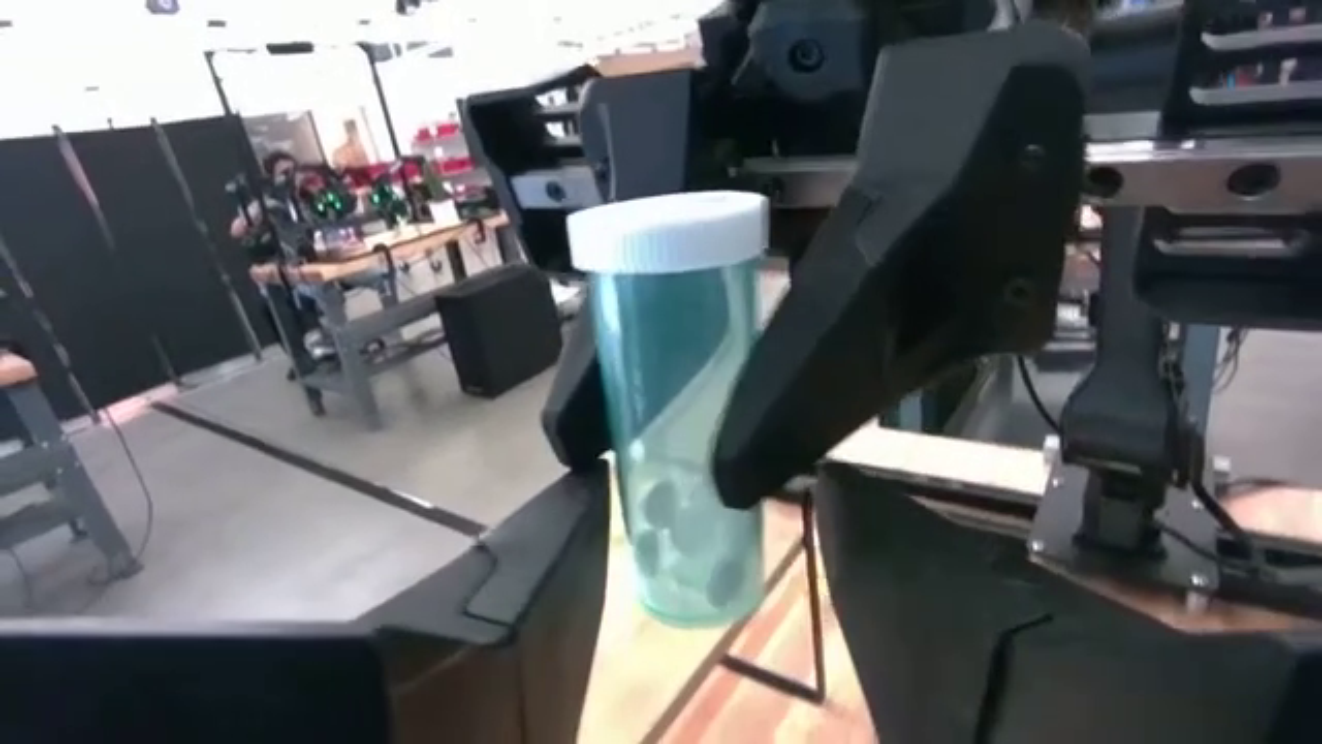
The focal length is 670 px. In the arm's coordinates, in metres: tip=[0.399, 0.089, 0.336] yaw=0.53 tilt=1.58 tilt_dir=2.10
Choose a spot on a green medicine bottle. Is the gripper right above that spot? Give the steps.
Green medicine bottle: pixel (680, 393)
Where the gripper would land: (727, 494)
Offset right in the picture ≈ -0.005 m
Offset up in the picture ≈ -0.003 m
Picture right, in the arm's axes = (cos(yaw), sin(yaw)) = (cos(0.53), sin(0.53)) = (0.863, 0.506)
Picture up, in the arm's axes = (-sin(yaw), cos(yaw)) = (-0.506, 0.863)
Move = offset right × picture right + offset up × picture up = -0.005 × (0.863, 0.506) + (-0.003) × (-0.506, 0.863) = (-0.003, -0.005) m
Goal = tip + move = (0.399, 0.089) + (-0.003, -0.005) = (0.396, 0.084) m
Length of the move = √((-0.003)² + (-0.005)²) = 0.006 m
Lined up (within 0.02 m)? 0.006 < 0.02, so yes
